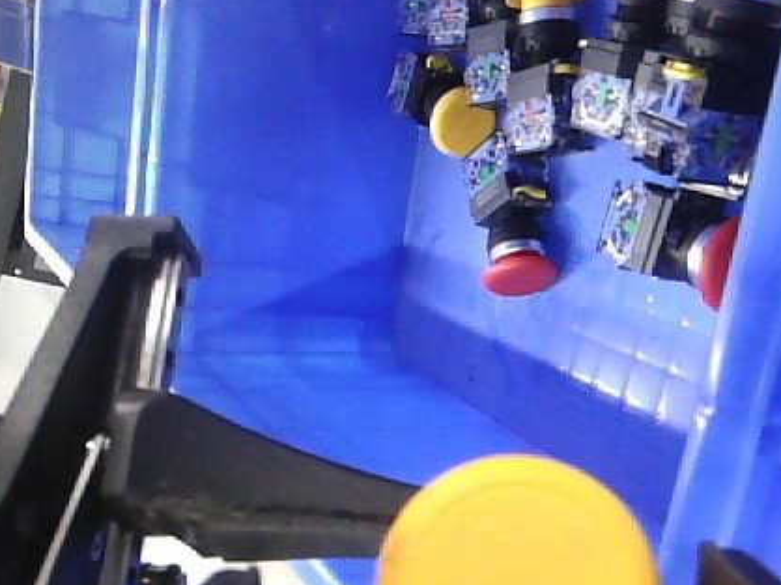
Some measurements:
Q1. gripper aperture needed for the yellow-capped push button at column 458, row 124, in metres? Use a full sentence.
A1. The real width of the yellow-capped push button at column 458, row 124 is roughly 0.030 metres.

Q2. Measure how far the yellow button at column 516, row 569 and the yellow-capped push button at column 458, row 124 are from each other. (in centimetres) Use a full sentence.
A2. Measured in 3D, the distance from the yellow button at column 516, row 569 to the yellow-capped push button at column 458, row 124 is 37.9 centimetres.

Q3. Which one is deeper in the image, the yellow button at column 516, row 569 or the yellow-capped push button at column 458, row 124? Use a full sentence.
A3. Between the yellow button at column 516, row 569 and the yellow-capped push button at column 458, row 124, the one that lies farther from the camera is the yellow-capped push button.

